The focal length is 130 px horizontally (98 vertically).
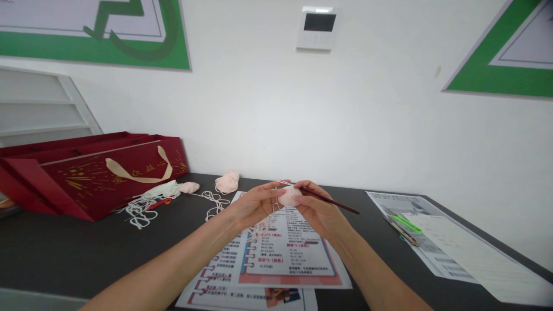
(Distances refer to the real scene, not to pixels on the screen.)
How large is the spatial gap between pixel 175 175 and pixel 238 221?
472 mm

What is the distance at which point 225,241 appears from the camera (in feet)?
0.664

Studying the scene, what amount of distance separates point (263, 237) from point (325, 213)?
20.9cm

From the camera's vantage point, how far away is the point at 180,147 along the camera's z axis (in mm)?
508

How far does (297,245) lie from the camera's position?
0.985ft

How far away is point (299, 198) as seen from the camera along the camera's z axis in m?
0.215

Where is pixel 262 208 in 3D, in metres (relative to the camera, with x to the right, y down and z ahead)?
(-0.021, 0.133, 0.248)

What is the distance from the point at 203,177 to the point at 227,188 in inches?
13.07

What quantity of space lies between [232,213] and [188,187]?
1.020 ft

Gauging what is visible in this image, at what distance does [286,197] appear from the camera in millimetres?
226

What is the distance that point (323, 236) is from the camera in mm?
212

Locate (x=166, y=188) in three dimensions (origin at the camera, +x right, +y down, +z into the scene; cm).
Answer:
(-35.4, 15.0, 43.7)

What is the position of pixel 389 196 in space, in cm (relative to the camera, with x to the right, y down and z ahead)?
(45.8, 22.3, 52.5)

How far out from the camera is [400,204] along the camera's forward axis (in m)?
0.487

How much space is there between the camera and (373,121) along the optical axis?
85.0 cm

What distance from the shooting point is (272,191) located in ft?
0.745

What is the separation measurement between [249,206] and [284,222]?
206 millimetres
